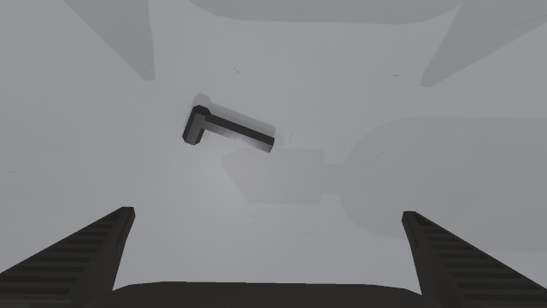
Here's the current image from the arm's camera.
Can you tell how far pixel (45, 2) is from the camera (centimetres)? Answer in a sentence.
Pixel (45, 2) appears at a camera distance of 16.2 cm.

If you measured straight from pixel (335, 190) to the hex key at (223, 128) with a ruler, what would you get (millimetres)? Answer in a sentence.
The distance of pixel (335, 190) from the hex key at (223, 128) is about 63 mm.

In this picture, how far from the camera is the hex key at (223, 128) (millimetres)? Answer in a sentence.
In camera coordinates, the hex key at (223, 128) has a depth of 183 mm.

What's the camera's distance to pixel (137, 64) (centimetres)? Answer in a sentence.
The z-distance from the camera to pixel (137, 64) is 17.5 cm.

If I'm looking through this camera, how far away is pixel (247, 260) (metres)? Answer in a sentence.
From where the picture was taken, pixel (247, 260) is about 0.237 m away.

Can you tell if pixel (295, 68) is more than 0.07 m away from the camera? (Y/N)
Y

